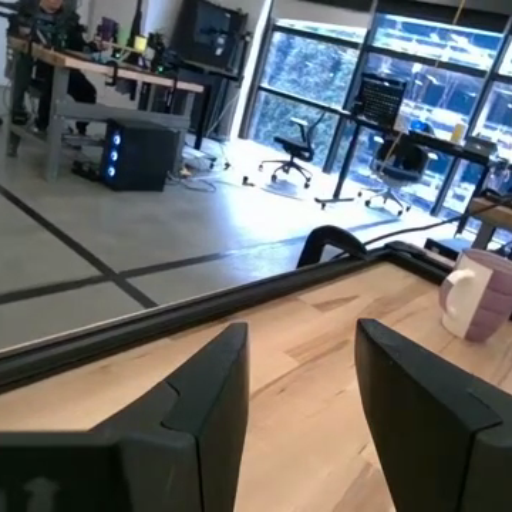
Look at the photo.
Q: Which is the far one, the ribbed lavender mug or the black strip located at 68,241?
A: the black strip
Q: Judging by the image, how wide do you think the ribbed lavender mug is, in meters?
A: approximately 0.09m
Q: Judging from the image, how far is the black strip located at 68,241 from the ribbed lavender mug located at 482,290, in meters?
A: approximately 2.20m
